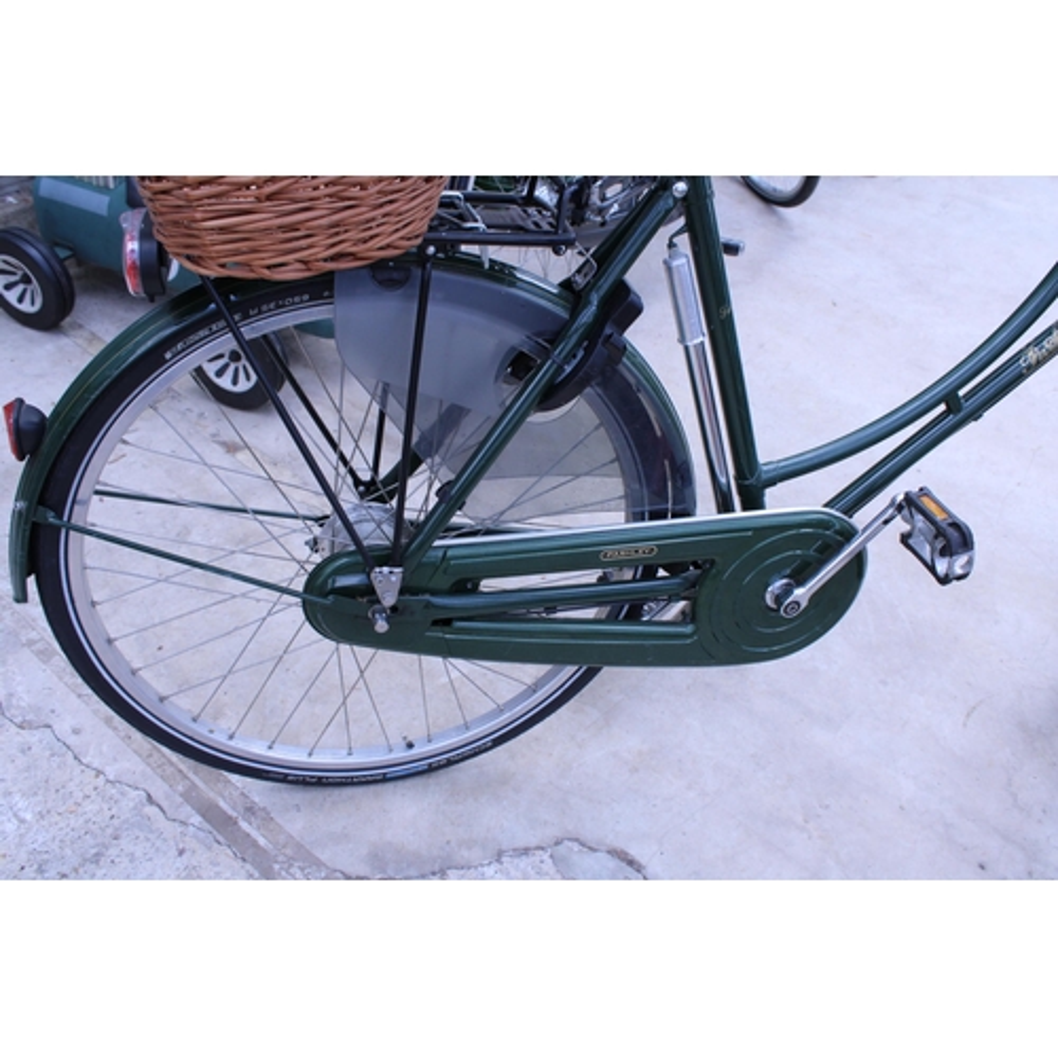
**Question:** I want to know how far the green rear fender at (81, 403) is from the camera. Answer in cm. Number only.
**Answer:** 144.2

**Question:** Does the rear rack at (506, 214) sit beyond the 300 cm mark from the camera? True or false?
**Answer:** False.

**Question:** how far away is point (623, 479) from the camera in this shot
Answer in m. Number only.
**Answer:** 1.592

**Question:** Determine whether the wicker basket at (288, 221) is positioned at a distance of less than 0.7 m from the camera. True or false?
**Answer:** False.

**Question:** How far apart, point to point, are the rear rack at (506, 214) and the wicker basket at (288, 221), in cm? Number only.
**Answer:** 24.3

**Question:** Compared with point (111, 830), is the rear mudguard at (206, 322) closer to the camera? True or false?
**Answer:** True.

